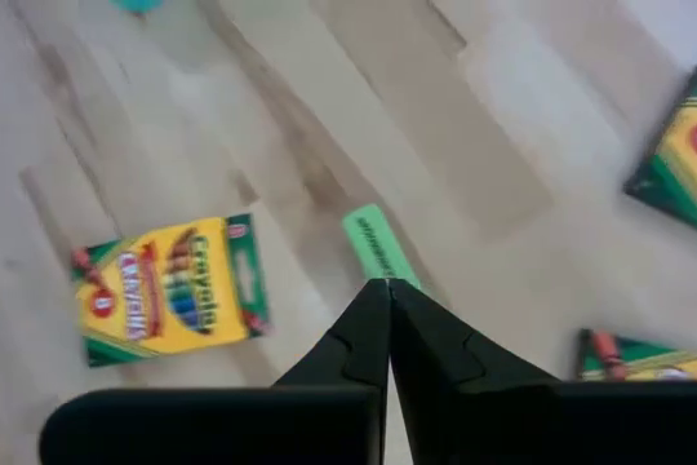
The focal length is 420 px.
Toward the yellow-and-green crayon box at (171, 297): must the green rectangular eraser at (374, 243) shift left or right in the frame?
left
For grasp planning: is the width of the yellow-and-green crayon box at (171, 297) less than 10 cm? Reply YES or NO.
YES
